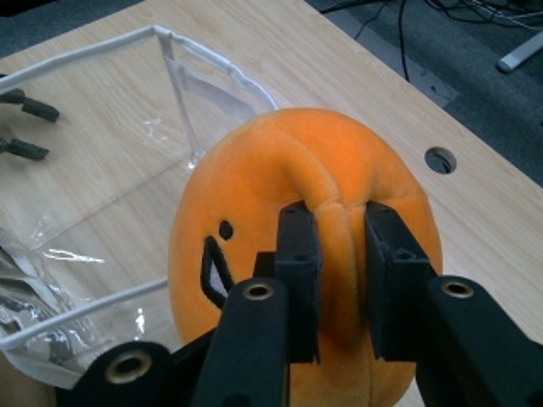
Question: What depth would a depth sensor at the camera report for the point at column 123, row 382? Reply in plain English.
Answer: The depth is 2.2 inches.

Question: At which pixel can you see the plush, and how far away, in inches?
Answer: column 282, row 168, 4.4 inches

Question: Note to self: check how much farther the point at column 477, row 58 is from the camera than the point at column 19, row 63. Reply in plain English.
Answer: Approximately 39.9 inches.

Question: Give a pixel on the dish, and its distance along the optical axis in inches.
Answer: I can't find the dish in this picture.

